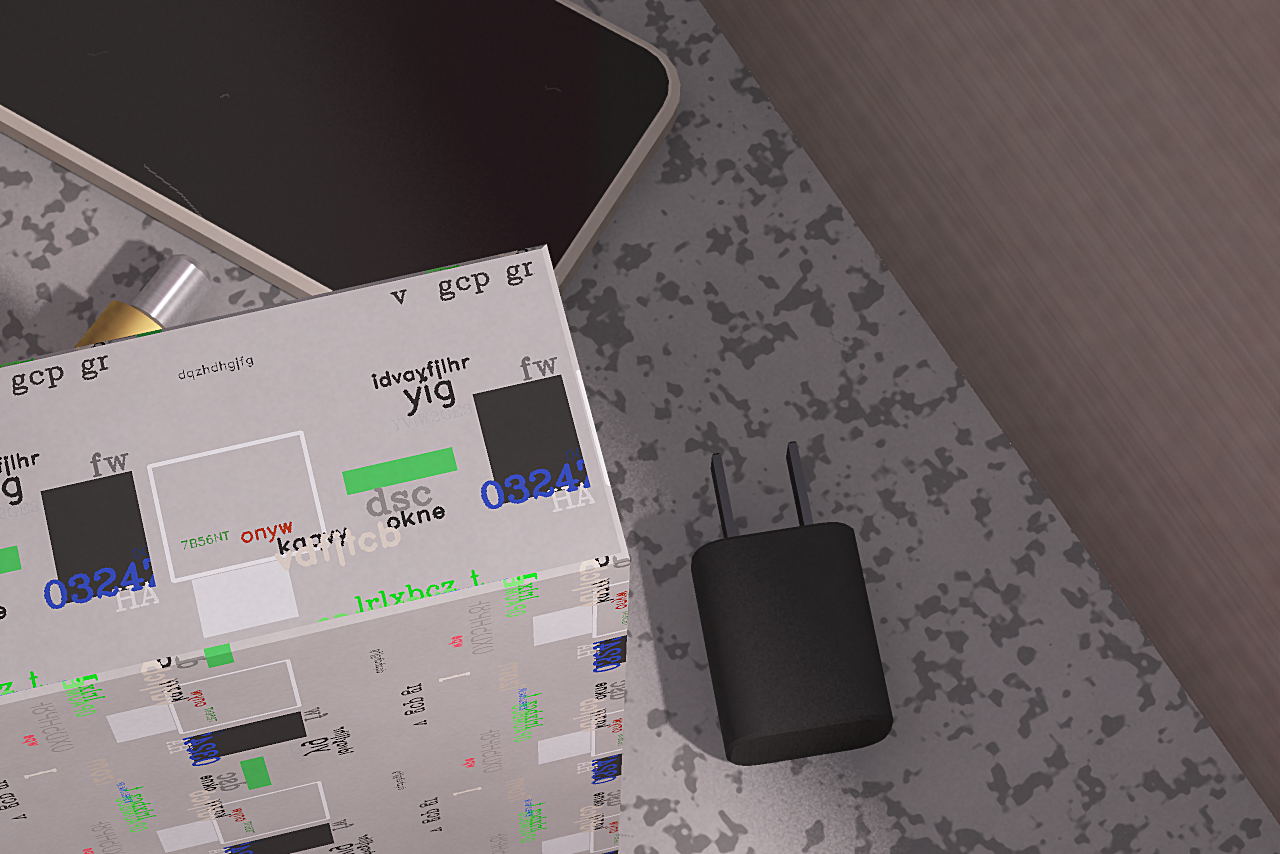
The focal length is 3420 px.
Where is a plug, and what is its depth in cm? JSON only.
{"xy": [789, 635], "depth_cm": 54.4}
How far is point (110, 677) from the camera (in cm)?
38.2
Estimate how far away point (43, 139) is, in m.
0.586
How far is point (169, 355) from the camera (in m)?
0.395
